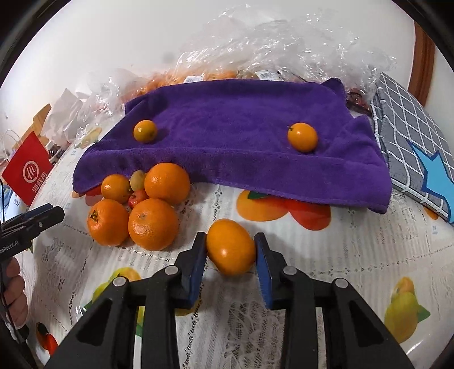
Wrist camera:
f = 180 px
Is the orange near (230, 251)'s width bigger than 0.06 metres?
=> No
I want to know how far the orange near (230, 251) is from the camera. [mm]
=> 96 millimetres
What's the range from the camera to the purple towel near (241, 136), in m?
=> 0.202 metres
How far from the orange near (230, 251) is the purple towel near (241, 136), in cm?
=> 14.7 centimetres
